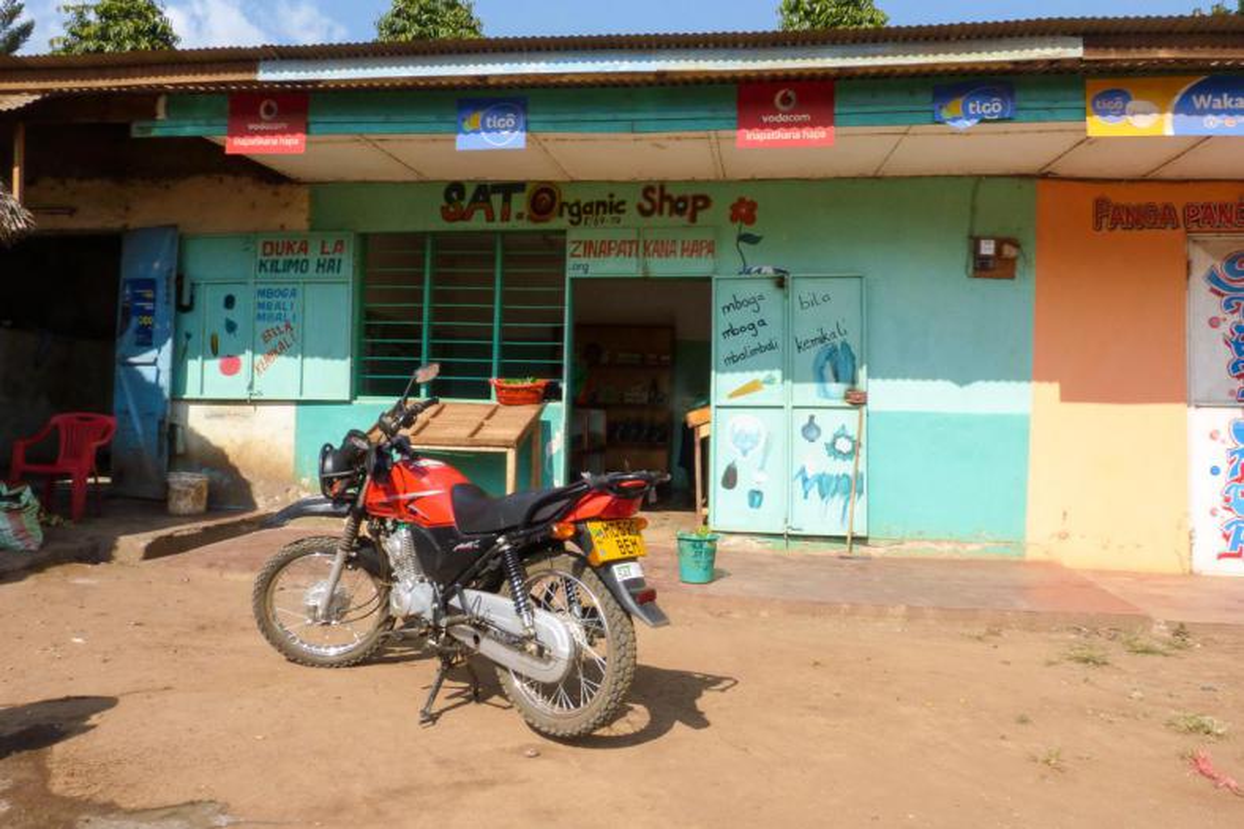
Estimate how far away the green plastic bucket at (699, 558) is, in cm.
586.3
